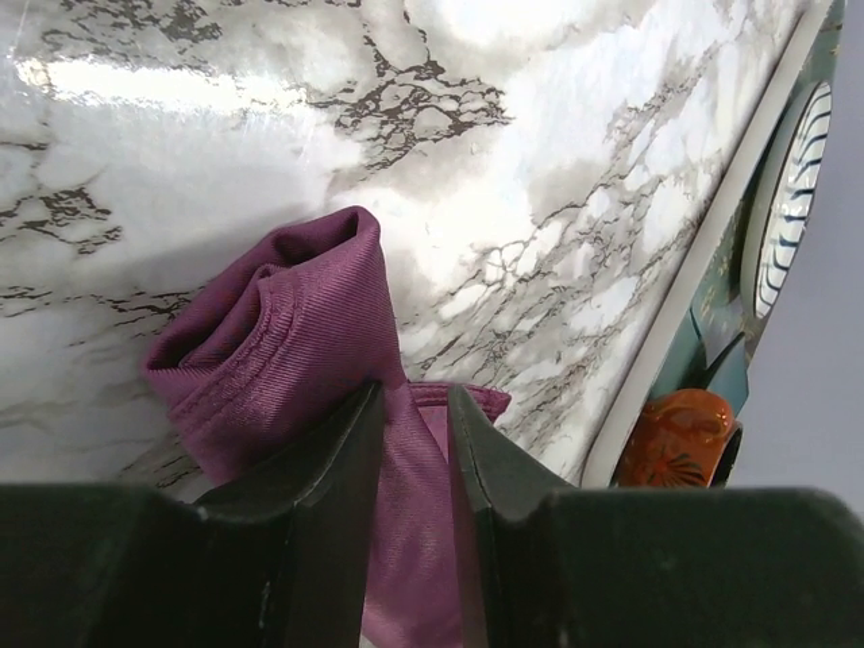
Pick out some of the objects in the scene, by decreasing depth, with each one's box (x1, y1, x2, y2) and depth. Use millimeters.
striped plate: [741, 82, 832, 319]; 496 mm
orange mug: [616, 389, 742, 487]; 304 mm

